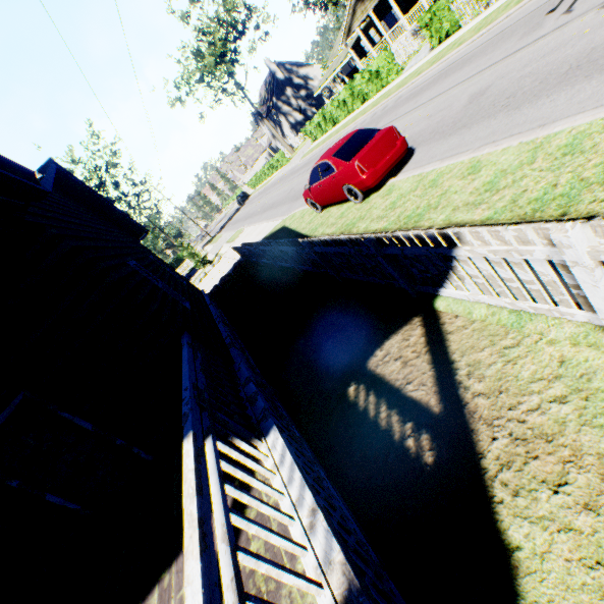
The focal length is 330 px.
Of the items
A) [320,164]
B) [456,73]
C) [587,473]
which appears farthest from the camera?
[456,73]

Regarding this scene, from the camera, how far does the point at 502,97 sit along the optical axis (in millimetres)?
7400

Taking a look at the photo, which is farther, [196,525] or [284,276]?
[284,276]

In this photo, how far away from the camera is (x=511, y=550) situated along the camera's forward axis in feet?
7.72

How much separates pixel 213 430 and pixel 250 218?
30.9m

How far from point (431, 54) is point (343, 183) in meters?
14.3

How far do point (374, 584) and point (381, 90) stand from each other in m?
26.7

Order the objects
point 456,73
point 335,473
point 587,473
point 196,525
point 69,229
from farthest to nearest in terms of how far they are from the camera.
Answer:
point 456,73, point 69,229, point 335,473, point 587,473, point 196,525

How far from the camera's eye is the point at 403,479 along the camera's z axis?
329 centimetres

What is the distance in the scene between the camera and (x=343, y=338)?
5.74 metres

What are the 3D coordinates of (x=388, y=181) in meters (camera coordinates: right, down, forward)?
(2.44, -3.38, 9.04)

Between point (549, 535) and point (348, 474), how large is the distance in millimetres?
1982

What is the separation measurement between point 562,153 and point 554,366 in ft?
11.2

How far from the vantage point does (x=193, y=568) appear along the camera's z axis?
4.79 ft

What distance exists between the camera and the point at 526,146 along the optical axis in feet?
17.2

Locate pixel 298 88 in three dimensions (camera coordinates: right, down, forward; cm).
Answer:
(-45, -3624, 5430)

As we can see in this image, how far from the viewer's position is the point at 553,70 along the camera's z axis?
21.1ft

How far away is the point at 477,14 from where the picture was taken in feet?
49.4

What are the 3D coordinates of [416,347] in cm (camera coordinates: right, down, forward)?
(152, 60, 432)

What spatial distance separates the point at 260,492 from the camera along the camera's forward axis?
3169mm

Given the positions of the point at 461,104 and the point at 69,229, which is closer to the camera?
the point at 69,229

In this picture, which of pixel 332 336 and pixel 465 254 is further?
pixel 332 336

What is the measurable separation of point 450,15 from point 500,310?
1966 centimetres
